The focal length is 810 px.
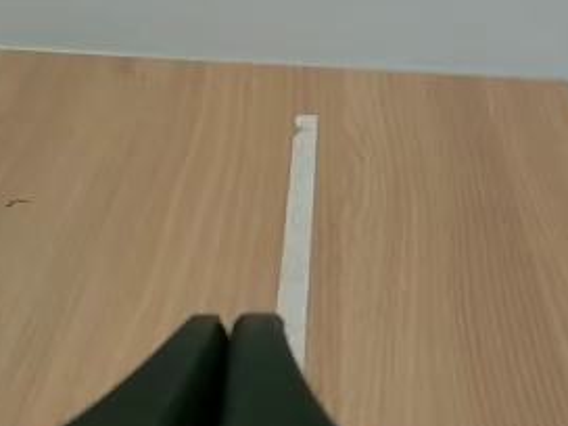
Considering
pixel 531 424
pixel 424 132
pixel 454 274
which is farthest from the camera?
pixel 424 132

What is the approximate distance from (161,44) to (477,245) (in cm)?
23.5

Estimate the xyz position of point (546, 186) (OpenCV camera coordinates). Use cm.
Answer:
(13.0, -1.3, 39.4)

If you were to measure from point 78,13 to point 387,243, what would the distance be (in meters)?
0.243

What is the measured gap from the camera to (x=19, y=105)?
44.3 centimetres

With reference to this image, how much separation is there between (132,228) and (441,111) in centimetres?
18.8

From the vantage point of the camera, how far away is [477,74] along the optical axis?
48.6cm

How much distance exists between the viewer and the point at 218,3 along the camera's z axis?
0.466m

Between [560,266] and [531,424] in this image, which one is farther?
[560,266]

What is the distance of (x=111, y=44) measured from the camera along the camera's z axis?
1.602 ft

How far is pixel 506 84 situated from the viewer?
47.5 cm

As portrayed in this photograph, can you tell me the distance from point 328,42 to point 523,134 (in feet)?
0.419

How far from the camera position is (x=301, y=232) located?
0.364 meters

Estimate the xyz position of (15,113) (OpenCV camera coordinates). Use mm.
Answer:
(-142, -54, 435)

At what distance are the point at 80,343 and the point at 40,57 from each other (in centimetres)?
23.5

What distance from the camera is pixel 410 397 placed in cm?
29.3

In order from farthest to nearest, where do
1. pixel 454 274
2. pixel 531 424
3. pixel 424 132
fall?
1. pixel 424 132
2. pixel 454 274
3. pixel 531 424

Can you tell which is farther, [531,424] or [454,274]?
[454,274]

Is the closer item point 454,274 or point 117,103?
point 454,274

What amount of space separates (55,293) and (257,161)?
0.403 ft

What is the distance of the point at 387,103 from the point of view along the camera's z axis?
0.456 meters

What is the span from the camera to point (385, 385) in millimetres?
297

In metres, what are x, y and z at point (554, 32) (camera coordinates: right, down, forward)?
(0.160, -0.107, 0.464)
